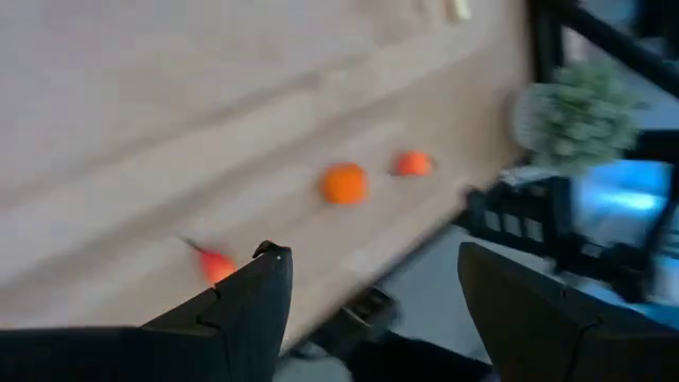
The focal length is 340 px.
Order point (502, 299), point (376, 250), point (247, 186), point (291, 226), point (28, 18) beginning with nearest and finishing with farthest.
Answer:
point (502, 299) < point (28, 18) < point (247, 186) < point (291, 226) < point (376, 250)

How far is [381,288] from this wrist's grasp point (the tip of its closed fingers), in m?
0.280

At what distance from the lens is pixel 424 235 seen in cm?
44.0

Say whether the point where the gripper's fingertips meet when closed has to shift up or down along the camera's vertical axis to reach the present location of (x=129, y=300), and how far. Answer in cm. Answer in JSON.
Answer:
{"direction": "down", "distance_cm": 6.1}

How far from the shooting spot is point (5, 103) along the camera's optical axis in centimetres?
20.2

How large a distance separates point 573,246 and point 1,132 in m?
0.789

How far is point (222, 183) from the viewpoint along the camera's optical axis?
11.12 inches

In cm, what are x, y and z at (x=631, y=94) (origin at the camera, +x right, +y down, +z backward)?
(34.6, -11.9, -40.5)

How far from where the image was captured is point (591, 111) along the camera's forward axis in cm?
39.7

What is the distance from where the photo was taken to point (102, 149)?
0.232 metres

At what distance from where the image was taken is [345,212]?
36.1 centimetres

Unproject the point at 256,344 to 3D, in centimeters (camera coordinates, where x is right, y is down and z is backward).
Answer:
(-1.9, 3.3, -7.4)

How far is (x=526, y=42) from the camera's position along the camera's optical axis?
19.68 inches

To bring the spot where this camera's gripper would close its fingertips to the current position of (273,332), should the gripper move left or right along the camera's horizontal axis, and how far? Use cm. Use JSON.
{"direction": "left", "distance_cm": 2.7}

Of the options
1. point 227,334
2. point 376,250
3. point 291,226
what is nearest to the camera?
point 227,334

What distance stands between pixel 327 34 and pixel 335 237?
197mm

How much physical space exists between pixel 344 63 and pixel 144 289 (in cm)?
26.1

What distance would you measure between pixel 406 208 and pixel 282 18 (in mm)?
244

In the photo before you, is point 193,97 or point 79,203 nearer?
point 79,203

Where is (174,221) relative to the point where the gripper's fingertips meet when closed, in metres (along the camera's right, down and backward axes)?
(-0.141, 0.002, -0.156)

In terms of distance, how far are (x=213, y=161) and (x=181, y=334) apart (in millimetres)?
246

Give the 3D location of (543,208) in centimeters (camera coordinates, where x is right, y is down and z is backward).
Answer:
(36.9, 2.6, -62.4)

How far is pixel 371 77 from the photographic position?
13.92 inches

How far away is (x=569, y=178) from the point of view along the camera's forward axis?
0.611 metres

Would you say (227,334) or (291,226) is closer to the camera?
(227,334)

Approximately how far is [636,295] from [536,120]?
371 millimetres
